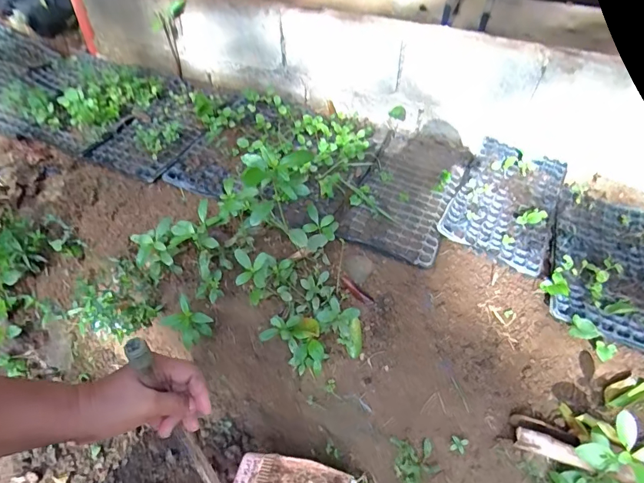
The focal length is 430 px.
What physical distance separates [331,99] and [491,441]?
3.710 ft

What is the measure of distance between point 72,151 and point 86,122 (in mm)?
111

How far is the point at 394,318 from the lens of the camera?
104.0 cm

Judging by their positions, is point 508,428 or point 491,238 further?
point 491,238

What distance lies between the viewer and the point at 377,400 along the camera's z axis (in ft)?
3.322

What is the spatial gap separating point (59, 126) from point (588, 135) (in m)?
1.717

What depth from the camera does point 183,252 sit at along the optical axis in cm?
120.5

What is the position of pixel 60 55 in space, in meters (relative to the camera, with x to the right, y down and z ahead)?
(-1.120, -0.795, 1.850)

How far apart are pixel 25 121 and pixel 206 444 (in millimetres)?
1310

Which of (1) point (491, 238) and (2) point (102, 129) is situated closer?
(1) point (491, 238)

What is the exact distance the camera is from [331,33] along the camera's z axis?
1.374 metres

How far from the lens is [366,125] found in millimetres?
1477

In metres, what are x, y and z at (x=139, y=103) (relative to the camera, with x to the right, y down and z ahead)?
(-0.643, -0.483, 1.521)

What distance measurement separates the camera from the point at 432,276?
1086mm

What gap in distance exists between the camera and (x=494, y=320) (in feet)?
3.329

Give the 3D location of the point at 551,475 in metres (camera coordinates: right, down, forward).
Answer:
(0.471, 0.480, 0.886)

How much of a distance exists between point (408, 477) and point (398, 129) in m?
1.062

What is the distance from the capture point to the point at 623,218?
124.1cm

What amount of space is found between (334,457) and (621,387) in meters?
0.666

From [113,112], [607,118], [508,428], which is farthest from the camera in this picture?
[113,112]

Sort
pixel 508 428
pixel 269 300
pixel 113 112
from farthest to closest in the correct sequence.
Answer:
pixel 113 112
pixel 269 300
pixel 508 428

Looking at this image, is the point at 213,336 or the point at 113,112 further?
the point at 113,112

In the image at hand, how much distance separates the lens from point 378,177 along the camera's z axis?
4.149ft
